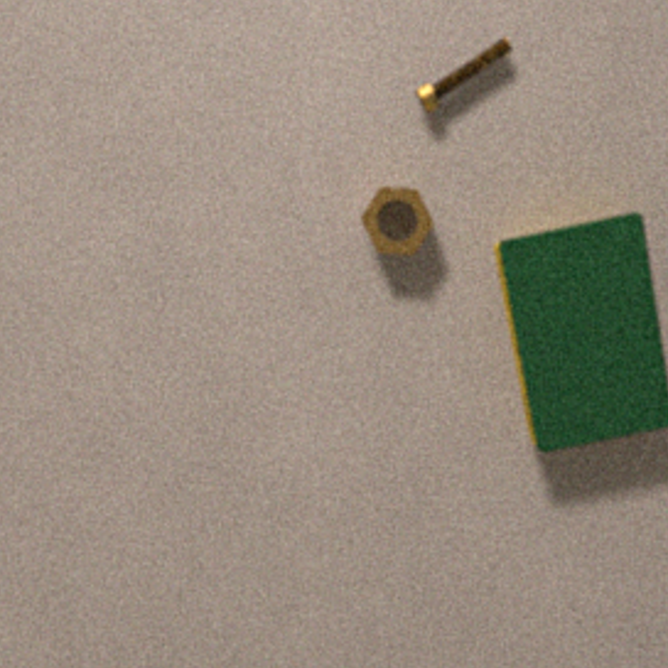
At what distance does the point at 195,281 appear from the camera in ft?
1.169

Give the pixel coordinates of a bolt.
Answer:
(462, 74)

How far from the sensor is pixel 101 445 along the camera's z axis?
0.372 metres

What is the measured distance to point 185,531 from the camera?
0.370m

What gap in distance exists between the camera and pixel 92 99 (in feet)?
1.165

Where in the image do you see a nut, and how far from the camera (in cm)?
(396, 200), 32.3 cm

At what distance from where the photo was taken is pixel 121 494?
37.3 cm

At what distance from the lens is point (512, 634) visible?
35.0cm

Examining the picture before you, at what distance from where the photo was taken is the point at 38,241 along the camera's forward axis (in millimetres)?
366

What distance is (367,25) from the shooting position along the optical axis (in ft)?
1.093

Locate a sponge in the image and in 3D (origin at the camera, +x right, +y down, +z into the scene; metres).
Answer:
[585, 332], at (0.127, 0.000, 0.305)
